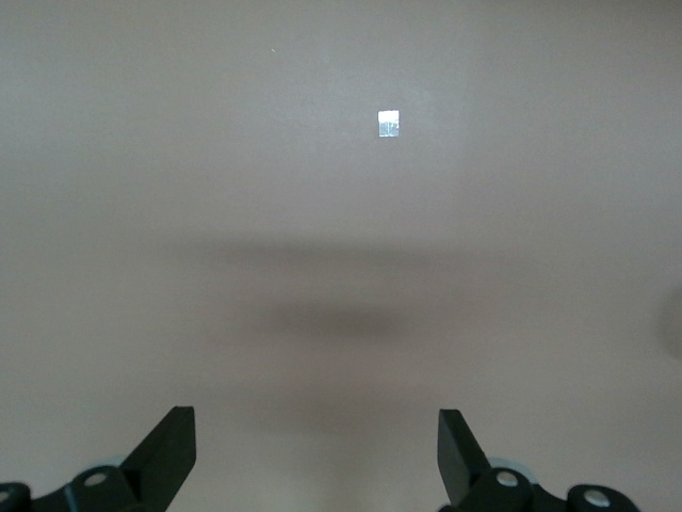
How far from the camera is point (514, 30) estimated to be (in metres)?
0.480

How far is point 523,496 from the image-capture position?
98 millimetres

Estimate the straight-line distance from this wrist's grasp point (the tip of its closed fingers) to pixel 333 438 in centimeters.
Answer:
48.5

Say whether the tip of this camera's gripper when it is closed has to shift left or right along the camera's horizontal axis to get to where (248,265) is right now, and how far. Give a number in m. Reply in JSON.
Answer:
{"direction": "left", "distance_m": 0.117}

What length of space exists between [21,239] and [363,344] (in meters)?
0.482

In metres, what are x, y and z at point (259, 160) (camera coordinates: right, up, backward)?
(-0.107, 0.126, -0.520)

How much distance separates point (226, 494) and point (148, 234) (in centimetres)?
41.3

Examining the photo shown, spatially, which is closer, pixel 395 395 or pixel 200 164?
pixel 200 164

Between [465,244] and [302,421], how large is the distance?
1.123ft

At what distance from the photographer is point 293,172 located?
0.522m

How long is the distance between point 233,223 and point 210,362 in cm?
20.2

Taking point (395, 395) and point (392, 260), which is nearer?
point (392, 260)

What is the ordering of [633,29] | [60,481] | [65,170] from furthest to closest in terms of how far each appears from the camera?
[60,481]
[65,170]
[633,29]

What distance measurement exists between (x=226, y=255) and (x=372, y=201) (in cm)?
20.5

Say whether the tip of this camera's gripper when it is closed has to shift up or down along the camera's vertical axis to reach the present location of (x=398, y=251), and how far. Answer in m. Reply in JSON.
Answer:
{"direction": "up", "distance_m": 0.075}

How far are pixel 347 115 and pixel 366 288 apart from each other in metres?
0.221

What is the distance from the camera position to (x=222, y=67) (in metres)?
0.496

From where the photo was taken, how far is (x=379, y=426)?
599mm

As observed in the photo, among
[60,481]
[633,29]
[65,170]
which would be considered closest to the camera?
[633,29]

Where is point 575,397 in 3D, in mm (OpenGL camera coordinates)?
(329, -194, -582)

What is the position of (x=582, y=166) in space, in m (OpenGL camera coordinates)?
(0.297, 0.117, -0.512)

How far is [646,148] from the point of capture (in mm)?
505

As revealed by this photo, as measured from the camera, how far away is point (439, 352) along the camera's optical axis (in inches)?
22.51

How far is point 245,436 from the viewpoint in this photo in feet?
1.996

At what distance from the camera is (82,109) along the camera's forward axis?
1.674 ft

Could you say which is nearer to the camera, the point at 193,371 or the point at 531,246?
the point at 531,246

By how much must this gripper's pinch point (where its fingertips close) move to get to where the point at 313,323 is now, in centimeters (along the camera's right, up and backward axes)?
(-3.1, -2.4, -40.2)
